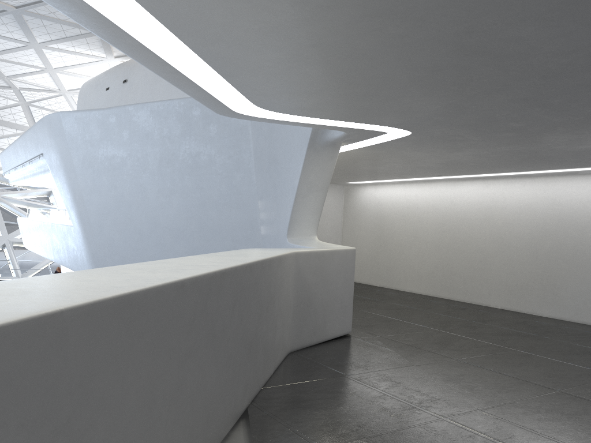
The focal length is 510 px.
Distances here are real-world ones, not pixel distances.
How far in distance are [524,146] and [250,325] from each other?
697 cm

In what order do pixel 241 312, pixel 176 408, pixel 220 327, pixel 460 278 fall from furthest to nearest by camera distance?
pixel 460 278
pixel 241 312
pixel 220 327
pixel 176 408

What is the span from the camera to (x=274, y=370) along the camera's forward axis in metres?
7.29

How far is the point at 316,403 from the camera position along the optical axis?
609cm

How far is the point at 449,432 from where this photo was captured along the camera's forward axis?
17.8 feet

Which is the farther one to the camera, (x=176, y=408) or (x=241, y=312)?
(x=241, y=312)

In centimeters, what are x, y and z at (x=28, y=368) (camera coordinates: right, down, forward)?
(-110, 61, 211)

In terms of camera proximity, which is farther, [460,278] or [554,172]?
[460,278]

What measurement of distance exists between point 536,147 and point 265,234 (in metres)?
6.88

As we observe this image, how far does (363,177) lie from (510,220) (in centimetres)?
496

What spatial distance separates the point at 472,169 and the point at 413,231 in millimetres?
4377

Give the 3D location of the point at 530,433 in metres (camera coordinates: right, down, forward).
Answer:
(2.53, 2.28, 5.51)

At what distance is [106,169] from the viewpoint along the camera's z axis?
1728cm

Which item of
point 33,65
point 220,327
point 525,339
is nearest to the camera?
point 220,327

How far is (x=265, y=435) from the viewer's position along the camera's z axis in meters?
5.08

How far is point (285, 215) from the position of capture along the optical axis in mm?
12059

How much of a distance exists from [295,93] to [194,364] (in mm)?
3760

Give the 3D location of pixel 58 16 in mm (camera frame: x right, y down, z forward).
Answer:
(-14729, -12756, 31820)

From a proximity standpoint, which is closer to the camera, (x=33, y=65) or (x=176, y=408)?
(x=176, y=408)

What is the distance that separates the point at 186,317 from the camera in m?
3.83

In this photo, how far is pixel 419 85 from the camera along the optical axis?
610 cm

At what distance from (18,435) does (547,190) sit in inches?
566

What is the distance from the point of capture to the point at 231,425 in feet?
17.1
